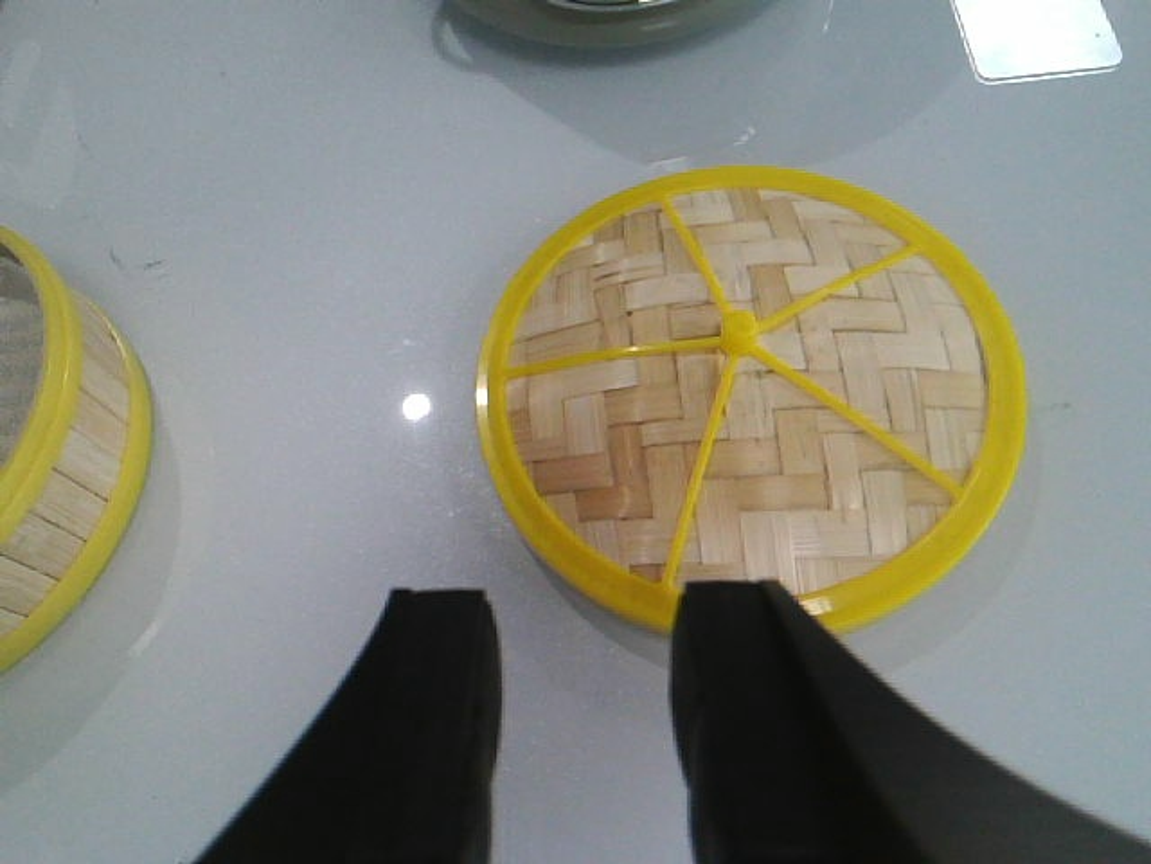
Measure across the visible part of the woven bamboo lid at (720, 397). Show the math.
Physical size: about 21.7 cm
Endpoints: (479, 400), (1024, 395)
Apparent size = sqrt((1024 - 479)^2 + (400 - 395)^2) = 545 px
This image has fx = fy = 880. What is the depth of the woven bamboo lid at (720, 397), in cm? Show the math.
Distance = focal length * physical size / apparent size = 880 * 21.7 / 545 = 35.0 cm
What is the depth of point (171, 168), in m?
0.487
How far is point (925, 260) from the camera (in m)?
0.378
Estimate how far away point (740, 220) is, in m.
0.391
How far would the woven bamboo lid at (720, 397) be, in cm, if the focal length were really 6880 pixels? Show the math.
Distance = focal length * physical size / apparent size = 6880 * 21.7 / 545 = 273.9 cm
